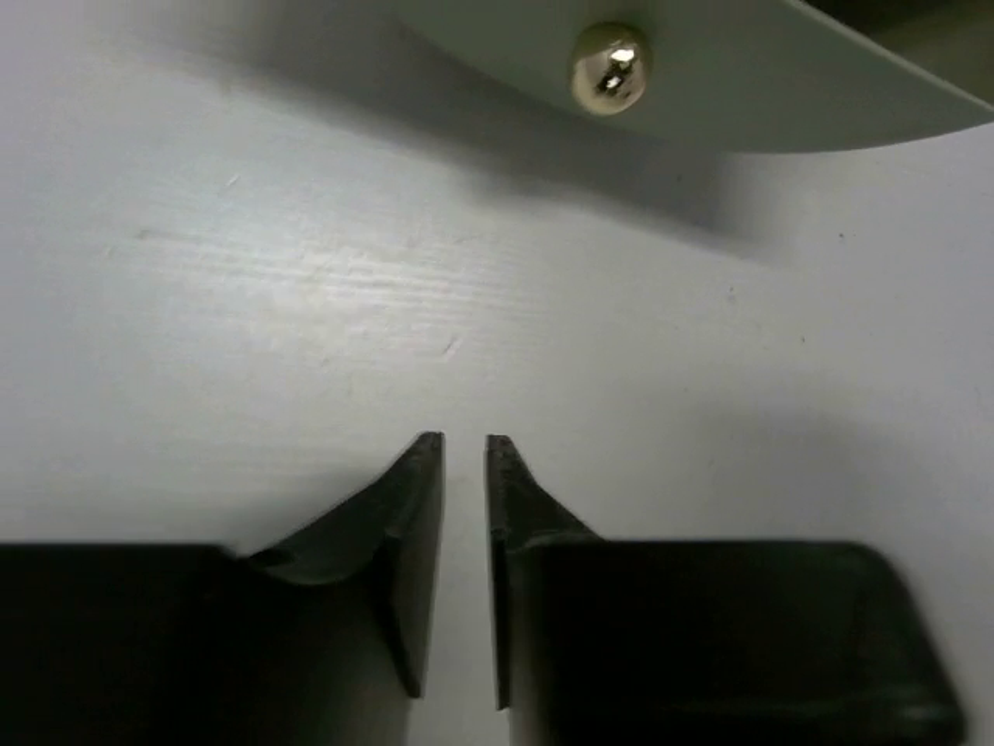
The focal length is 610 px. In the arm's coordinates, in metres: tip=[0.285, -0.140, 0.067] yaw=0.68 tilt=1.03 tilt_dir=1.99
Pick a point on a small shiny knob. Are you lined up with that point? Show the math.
Small shiny knob: at (612, 62)
Where the gripper would land if lowered vertically: (404, 444)
Offset right in the image ≈ 0.037 m
Offset up in the image ≈ 0.101 m
Image right, in the arm's axes = (cos(yaw), sin(yaw)) = (cos(0.68), sin(0.68)) = (0.778, 0.629)
Image up, in the arm's axes = (-sin(yaw), cos(yaw)) = (-0.629, 0.778)
Move = offset right × image right + offset up × image up = 0.037 × (0.778, 0.629) + 0.101 × (-0.629, 0.778) = (-0.035, 0.102) m
New position = tip + move = (0.285, -0.140) + (-0.035, 0.102) = (0.250, -0.038) m
Distance to move = √((-0.035)² + 0.102²) = 0.108 m
Lined up (within 0.02 m)? 0.108 ≥ 0.02, so no
